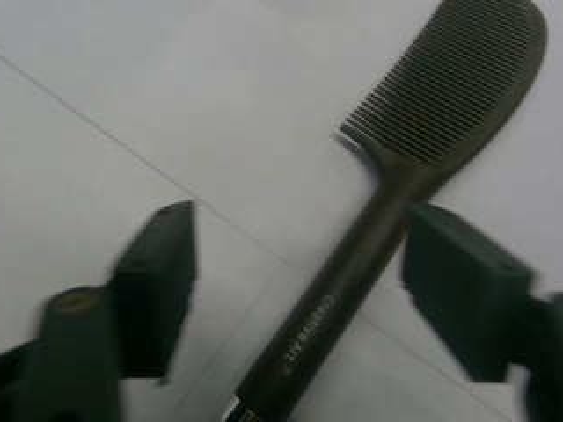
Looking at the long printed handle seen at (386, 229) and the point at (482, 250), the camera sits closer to the point at (482, 250).
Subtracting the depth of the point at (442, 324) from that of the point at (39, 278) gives 59 mm.
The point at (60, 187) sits 155 mm from the camera.
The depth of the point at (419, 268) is 94 mm.
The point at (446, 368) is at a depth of 142 mm.
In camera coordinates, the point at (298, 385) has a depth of 124 mm.
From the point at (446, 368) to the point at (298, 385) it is 58 mm.
